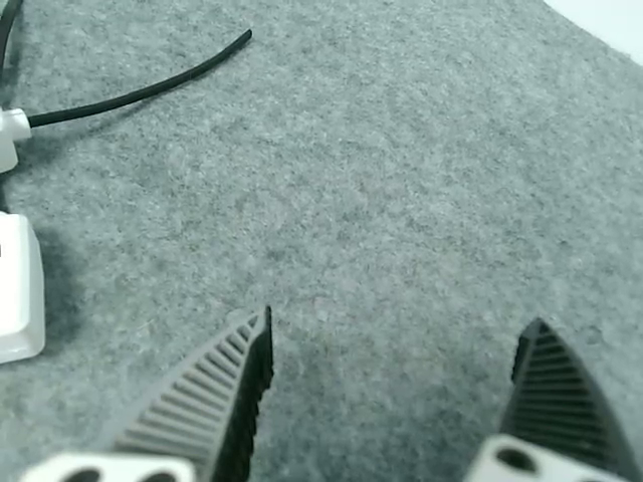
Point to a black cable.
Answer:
(141,92)

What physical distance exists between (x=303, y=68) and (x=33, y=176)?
0.396ft

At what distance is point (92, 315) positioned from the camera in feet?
0.489

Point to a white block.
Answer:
[15,292]

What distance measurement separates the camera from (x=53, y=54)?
0.194m

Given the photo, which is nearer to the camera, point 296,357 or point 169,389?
point 169,389

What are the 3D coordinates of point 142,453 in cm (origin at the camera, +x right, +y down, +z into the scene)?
(-2.9, 3.7, 7.9)

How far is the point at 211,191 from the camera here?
173 millimetres

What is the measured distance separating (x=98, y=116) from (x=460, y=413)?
175 mm

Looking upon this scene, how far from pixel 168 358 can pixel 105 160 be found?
0.257ft

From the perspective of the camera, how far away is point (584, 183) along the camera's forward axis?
8.77 inches

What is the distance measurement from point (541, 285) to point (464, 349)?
49 mm

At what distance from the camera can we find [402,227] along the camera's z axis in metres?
0.183

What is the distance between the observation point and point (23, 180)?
16.1 cm

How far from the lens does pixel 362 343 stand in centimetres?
16.4

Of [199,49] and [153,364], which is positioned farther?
[199,49]

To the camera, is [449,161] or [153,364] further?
[449,161]

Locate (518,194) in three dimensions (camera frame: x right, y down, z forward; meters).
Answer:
(0.095, -0.021, 0.209)

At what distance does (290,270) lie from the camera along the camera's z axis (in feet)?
0.555
